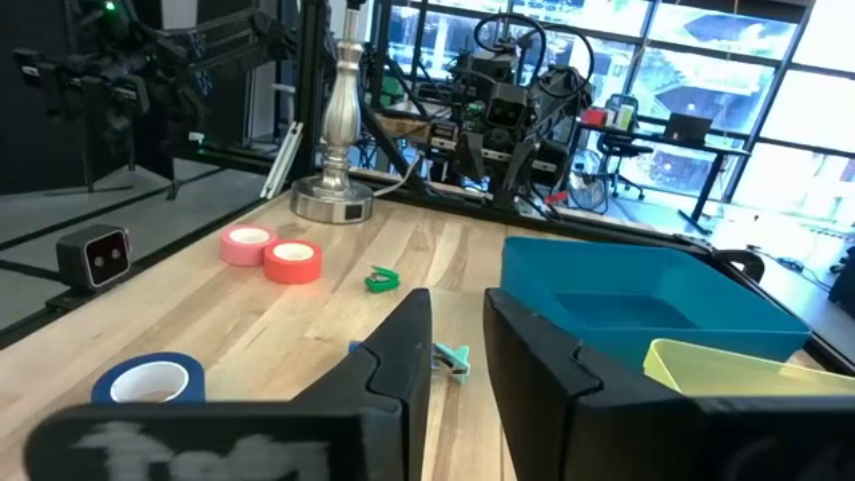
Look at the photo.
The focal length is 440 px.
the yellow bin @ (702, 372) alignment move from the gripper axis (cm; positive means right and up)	+21.3, -16.7
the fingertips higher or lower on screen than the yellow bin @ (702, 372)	higher
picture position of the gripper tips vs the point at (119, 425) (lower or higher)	higher
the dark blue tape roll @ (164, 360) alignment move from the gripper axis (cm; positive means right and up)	-18.9, -12.4
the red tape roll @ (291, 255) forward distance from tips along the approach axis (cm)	34.4
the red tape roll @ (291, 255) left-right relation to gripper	left
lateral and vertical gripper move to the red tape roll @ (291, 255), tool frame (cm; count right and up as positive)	-15.7, -12.7
